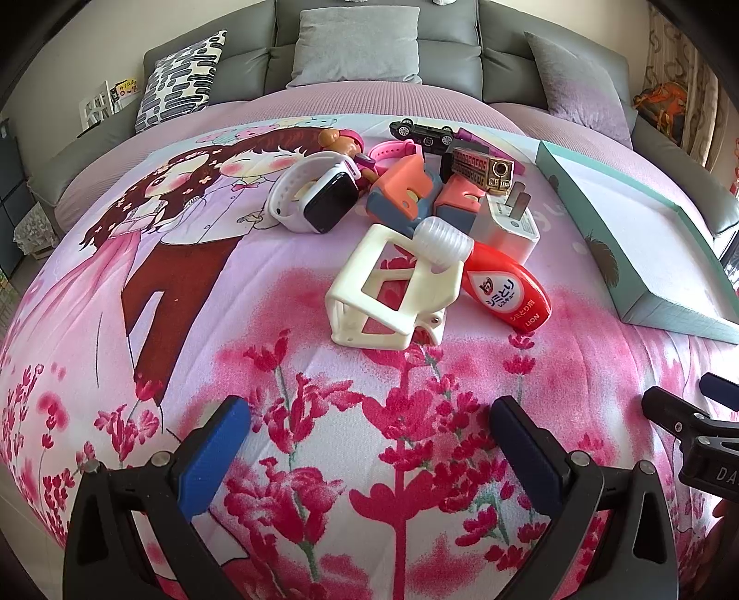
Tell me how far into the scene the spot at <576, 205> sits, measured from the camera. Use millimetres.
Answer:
about 177 millimetres
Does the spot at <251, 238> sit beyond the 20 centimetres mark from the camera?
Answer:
no
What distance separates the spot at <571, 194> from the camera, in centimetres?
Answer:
about 18.2 centimetres
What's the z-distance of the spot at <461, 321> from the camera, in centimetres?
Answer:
about 13.1 centimetres
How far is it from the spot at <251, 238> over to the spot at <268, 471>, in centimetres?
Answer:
about 13.9 centimetres
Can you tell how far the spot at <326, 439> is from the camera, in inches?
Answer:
about 3.9 inches
